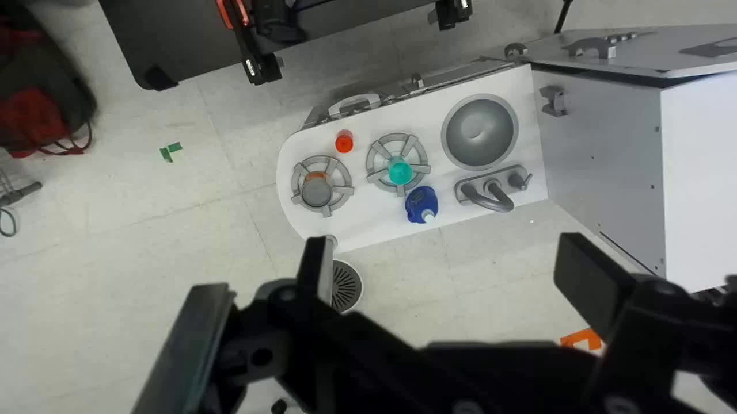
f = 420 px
nearest to cam (the basin at 487,147|point 37,95): The basin at 487,147.
the spoked grey burner at 382,150 depth value: 88 centimetres.
the white cabinet at 599,150 depth from viewpoint: 68 centimetres.
distance from camera to point 158,229: 146 centimetres.
